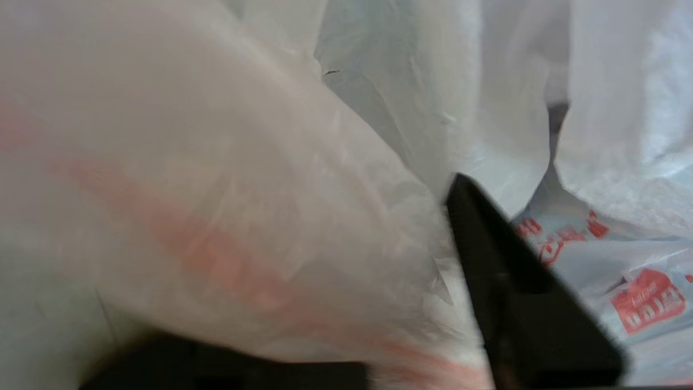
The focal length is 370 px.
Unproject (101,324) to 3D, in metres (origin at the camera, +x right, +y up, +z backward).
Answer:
(-0.357, -0.188, -0.534)

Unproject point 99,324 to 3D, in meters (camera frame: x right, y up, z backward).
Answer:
(-0.359, -0.187, -0.531)

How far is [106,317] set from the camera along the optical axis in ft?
1.74

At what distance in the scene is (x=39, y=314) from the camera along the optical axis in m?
0.49

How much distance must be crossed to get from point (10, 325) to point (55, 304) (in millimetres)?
58

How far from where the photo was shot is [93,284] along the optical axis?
491mm

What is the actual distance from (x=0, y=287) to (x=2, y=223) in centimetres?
10.1

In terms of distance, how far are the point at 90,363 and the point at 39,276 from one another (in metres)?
0.19

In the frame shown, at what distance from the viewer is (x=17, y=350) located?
503mm

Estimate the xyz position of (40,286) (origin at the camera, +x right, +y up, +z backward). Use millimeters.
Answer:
(-389, -117, -466)

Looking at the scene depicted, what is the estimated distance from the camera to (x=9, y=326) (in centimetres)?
48.0

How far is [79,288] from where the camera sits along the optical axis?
0.49m

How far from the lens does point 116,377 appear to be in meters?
0.52

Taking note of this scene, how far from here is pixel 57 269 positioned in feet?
1.51

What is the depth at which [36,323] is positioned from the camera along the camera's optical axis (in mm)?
492
